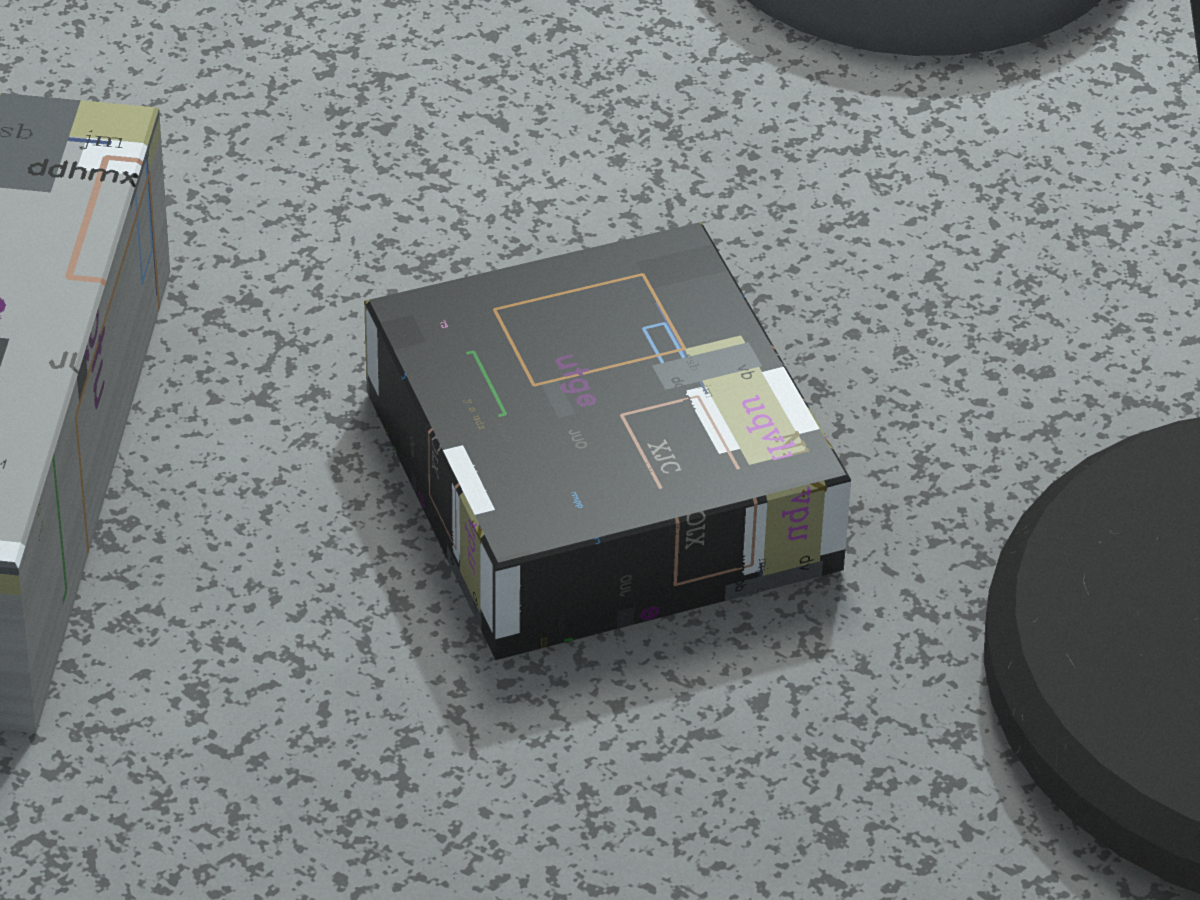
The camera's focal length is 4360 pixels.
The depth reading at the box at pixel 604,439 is 0.841 m.
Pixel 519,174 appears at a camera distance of 0.937 m.
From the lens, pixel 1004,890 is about 0.796 m away.
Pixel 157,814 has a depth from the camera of 0.806 m.
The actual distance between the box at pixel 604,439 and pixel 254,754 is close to 0.092 m.
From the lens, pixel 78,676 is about 0.830 m away.
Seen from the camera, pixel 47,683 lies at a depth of 0.824 m.
